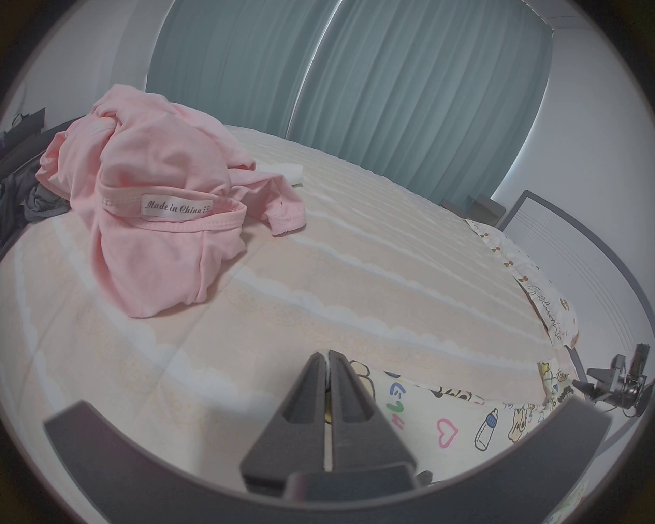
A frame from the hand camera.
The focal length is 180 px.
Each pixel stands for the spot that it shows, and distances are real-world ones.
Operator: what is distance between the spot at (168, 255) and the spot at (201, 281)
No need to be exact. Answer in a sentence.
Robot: The spot at (168, 255) and the spot at (201, 281) sit about 1 in from each other.
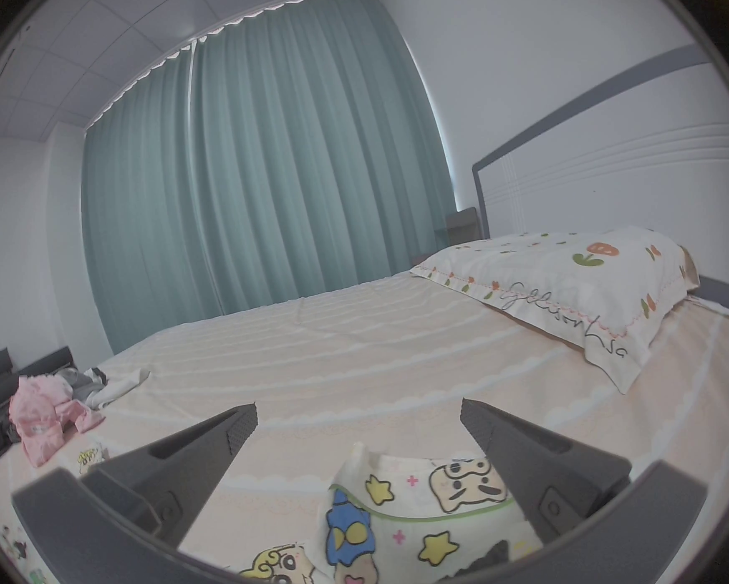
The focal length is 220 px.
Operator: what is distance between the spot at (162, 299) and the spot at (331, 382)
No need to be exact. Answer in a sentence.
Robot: The spot at (162, 299) and the spot at (331, 382) sit about 69 in from each other.
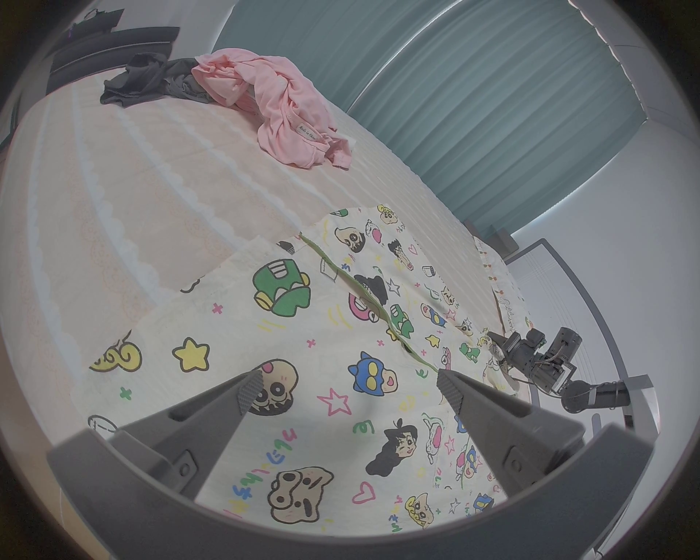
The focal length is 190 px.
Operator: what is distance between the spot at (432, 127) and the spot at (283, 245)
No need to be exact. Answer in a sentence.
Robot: The spot at (432, 127) and the spot at (283, 245) sit about 59 in from each other.
